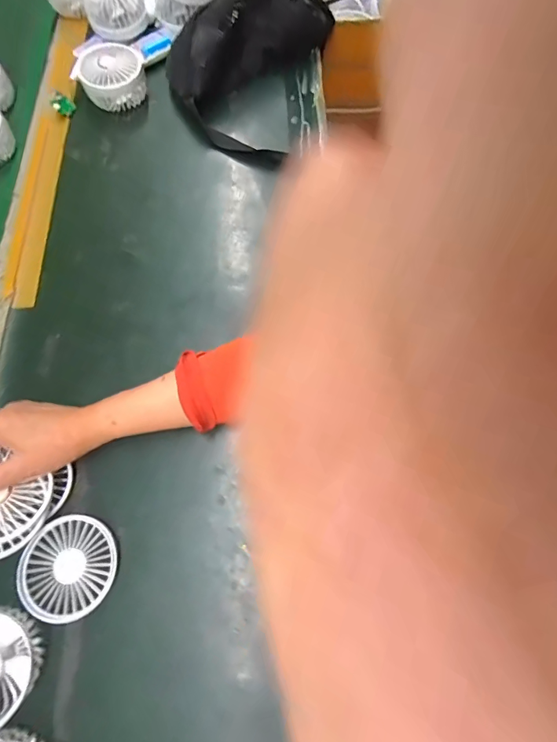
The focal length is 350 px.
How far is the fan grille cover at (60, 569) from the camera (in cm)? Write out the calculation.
Opposite edges: (66, 515), (65, 624)
True span: about 10.6 cm
Span in the image = sqrt((66 - 65)^2 + (624 - 515)^2) = 109 px
Distance = focal length * true span / span in the image = 350 * 10.6 / 109 = 34.0 cm
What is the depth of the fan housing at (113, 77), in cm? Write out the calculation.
Opposite edges: (71, 77), (146, 77)
True span: about 10.7 cm
Span in the image = 146 - 71 = 75 px
Distance = focal length * true span / span in the image = 350 * 10.7 / 75 = 49.9 cm
